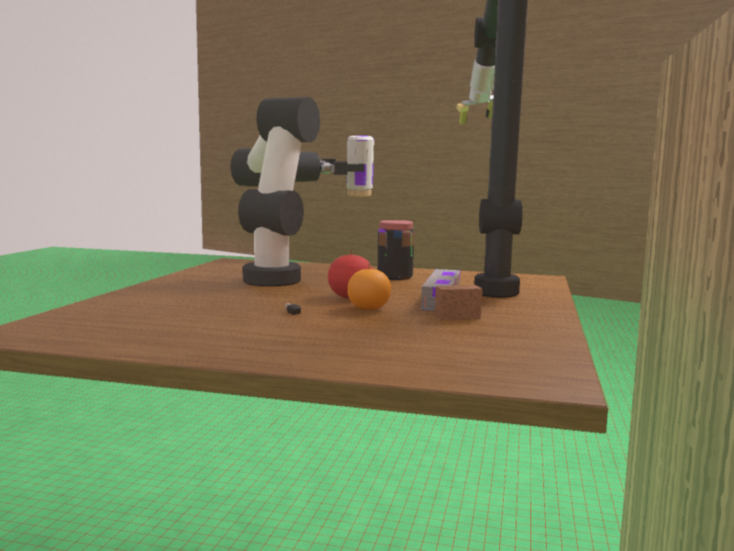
How far is the box located at [458, 302] located from the jar located at [395, 249] in metres? No need to be exact. Return JSON.
Answer:
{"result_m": 0.4}
depth from camera for the box located at [458, 302]
Report lengths in metres. No need to be exact. Return JSON.
Answer:
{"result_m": 1.0}
Is distance camera to the jar located at [395, 249] smaller than 1 metre? Return JSON.
Answer:
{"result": false}
Please tell me the depth of the spot at pixel [497, 180] as seen from the camera. Report lengths in metres. No need to be exact. Return JSON.
Answer:
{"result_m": 1.2}
Compared with the spot at pixel [479, 90], is the spot at pixel [266, 272] farther from the camera? Return JSON.
Answer:
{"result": false}
In the actual world, the spot at pixel [469, 278] is how far from the spot at pixel [45, 331] in metres? No need to be exact. Return JSON.
Answer:
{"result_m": 0.8}
Which is further into the scene, the spot at pixel [45, 331] or the spot at pixel [163, 304]? Return JSON.
Answer:
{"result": "spot at pixel [163, 304]"}
Give me the range from the camera to the spot at pixel [283, 215]. Report lengths in metres. No need to be exact. Return JSON.
Answer:
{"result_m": 1.3}
